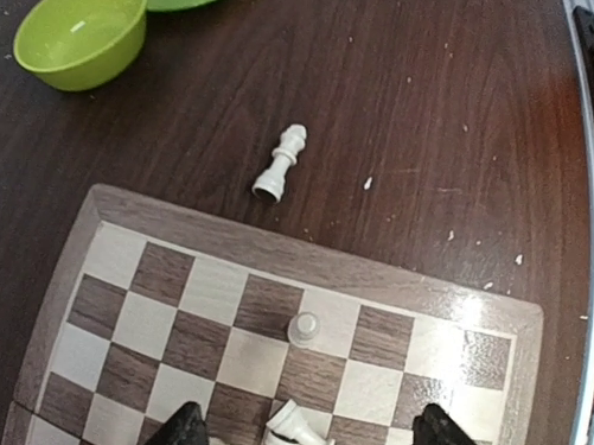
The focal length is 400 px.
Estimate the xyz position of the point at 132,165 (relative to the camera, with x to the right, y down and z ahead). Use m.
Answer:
(-0.114, -0.039, 0.258)

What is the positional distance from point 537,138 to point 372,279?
0.641 ft

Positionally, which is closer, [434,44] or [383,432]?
[383,432]

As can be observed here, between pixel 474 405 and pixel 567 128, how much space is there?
248mm

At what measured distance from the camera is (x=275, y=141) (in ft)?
0.877

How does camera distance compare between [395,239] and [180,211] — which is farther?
[395,239]

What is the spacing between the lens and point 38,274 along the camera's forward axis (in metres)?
0.228

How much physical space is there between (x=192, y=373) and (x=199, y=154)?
0.468 ft

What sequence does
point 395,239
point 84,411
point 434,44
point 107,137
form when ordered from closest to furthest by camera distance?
point 84,411, point 395,239, point 107,137, point 434,44

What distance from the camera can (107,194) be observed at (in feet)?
0.733

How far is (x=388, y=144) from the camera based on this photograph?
0.270 m

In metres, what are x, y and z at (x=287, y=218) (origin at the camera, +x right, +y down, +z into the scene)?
(-0.006, -0.002, 0.248)

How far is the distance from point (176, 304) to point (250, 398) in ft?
0.204

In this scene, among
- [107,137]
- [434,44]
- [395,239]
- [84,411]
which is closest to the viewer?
[84,411]

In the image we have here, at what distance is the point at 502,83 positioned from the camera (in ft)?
0.976

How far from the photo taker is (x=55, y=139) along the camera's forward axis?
26.5 centimetres

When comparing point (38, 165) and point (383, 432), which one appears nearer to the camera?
point (383, 432)

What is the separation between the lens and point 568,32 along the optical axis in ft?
1.100

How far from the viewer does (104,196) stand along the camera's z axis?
22.3cm

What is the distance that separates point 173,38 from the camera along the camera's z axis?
302 millimetres

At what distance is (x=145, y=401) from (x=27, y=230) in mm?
152

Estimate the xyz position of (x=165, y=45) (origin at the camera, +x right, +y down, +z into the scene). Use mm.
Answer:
(-111, -147, 299)

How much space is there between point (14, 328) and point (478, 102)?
0.379 metres
